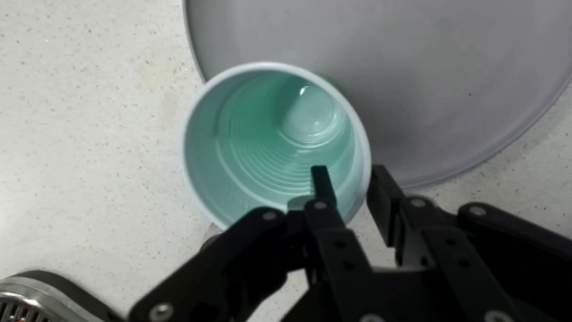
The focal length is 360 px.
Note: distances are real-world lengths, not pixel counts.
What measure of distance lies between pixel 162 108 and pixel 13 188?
19.0 centimetres

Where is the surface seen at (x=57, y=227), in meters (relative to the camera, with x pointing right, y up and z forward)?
(-0.232, -0.067, 0.362)

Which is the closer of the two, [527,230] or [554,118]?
[527,230]

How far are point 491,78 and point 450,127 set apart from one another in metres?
0.041

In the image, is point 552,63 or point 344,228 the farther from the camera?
point 552,63

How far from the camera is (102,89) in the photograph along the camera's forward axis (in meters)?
0.291

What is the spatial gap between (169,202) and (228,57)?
5.81 inches

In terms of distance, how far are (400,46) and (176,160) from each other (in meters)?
0.201

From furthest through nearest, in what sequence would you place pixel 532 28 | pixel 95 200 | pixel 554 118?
pixel 95 200 → pixel 554 118 → pixel 532 28

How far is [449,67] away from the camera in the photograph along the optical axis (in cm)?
24.3

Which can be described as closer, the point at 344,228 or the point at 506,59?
the point at 344,228

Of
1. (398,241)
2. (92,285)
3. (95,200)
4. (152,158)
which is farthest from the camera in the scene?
(92,285)

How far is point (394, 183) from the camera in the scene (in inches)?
5.82

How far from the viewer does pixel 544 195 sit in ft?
0.898

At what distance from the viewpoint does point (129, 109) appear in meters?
0.295

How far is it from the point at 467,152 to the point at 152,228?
28.3cm

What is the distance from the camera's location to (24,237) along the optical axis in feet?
1.230

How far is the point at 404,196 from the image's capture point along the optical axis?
0.448 feet

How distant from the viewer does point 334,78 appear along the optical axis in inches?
10.15

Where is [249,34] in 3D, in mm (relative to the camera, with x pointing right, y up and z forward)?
(-27, 91, 254)

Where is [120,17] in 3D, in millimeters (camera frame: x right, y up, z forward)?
(-124, 108, 265)

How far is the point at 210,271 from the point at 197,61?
0.645ft

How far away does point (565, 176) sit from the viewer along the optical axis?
0.265 metres
